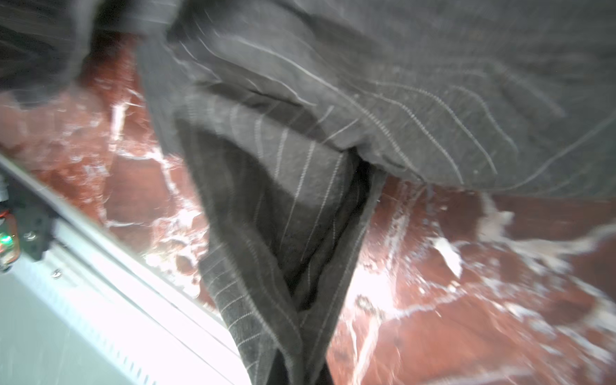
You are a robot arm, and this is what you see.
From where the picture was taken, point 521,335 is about 16 cm away.
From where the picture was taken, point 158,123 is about 21 cm away.
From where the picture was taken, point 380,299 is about 18 cm away.
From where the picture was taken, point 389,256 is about 18 cm away.
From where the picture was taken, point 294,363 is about 7 cm away.
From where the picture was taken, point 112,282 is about 25 cm away.
